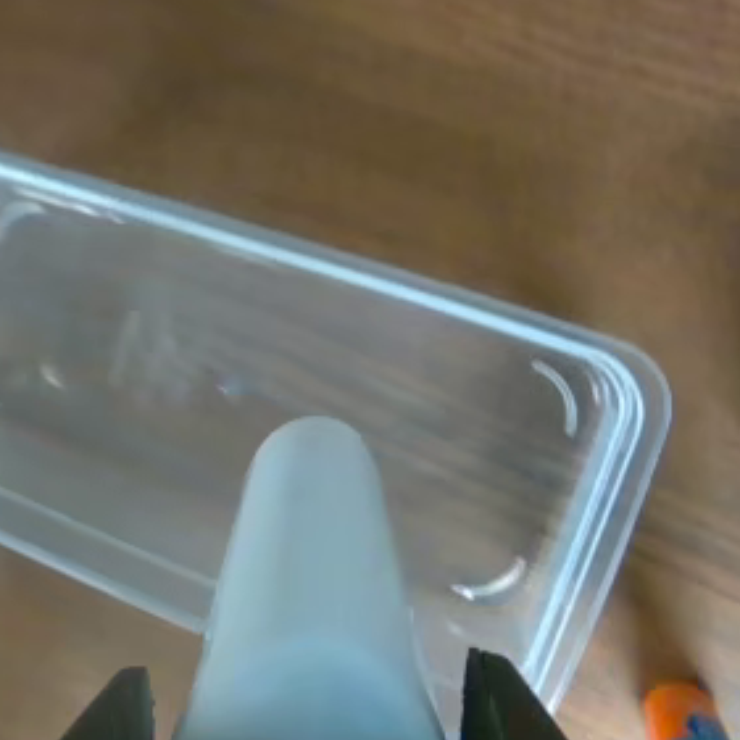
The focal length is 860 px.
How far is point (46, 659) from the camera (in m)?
0.428
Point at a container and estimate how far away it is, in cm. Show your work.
Pixel: (56, 338)
Opposite edges: (132, 604), (256, 229)
Apparent span = √((256 - 132)² + (604 - 229)²) = 395 px
True span ≈ 18.5 cm
Distance from the camera = focal length × true span / apparent span = 860 × 18.5 / 395 = 40.3 cm
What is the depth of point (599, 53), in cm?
32.6
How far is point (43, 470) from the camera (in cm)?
41.9
